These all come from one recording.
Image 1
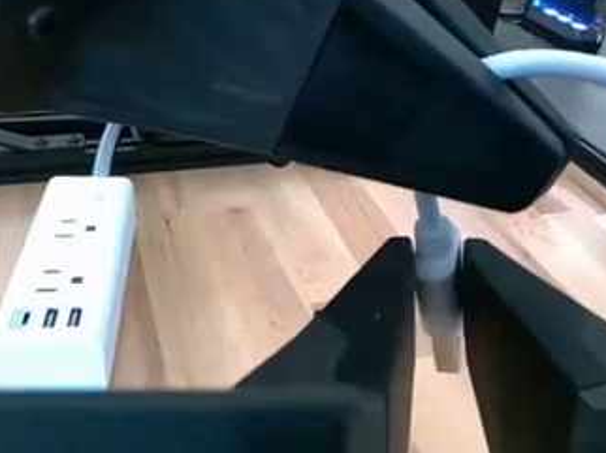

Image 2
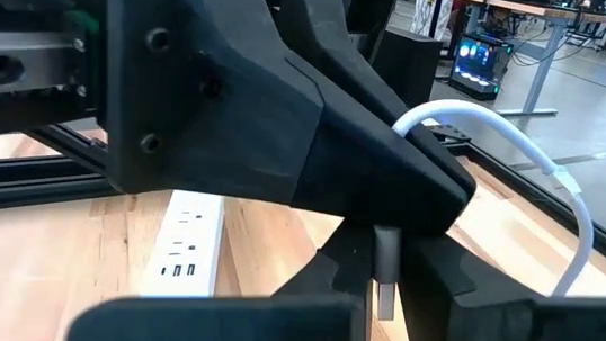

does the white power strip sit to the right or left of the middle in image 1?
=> left
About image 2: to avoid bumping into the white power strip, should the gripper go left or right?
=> right
